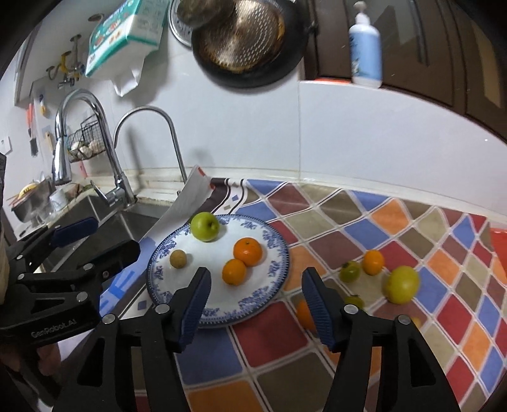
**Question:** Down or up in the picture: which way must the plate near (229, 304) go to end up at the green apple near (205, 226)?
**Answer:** up

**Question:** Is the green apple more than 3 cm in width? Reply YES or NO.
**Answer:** YES

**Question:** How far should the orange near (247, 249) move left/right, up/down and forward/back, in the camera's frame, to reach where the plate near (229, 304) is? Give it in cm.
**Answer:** left: 2.0, down: 6.3, back: 4.1

